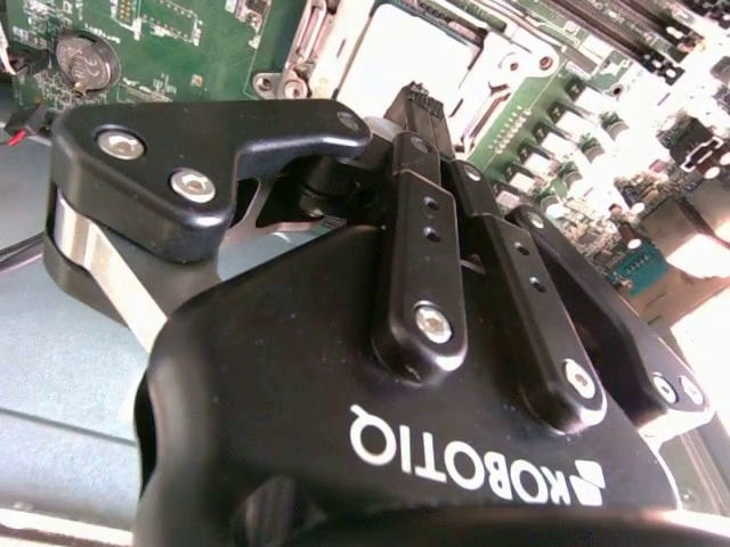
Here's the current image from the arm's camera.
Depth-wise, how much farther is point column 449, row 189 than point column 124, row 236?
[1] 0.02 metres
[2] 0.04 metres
[2] 0.04 metres
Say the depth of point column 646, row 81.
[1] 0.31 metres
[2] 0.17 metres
[2] 0.17 metres
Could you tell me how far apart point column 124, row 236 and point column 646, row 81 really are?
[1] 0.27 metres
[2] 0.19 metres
[2] 0.19 metres
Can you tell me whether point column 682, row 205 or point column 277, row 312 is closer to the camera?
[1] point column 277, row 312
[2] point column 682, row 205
[1] point column 277, row 312
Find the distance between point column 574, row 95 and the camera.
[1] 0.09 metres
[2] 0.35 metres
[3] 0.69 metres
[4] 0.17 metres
[4] 0.17 metres
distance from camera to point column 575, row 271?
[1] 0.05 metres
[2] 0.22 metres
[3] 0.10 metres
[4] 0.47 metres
[3] 0.10 metres
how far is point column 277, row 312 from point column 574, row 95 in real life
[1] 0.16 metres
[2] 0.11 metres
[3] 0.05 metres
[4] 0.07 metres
[1] 0.16 metres
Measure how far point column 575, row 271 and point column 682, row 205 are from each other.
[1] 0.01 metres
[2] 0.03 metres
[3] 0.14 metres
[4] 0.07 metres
[3] 0.14 metres
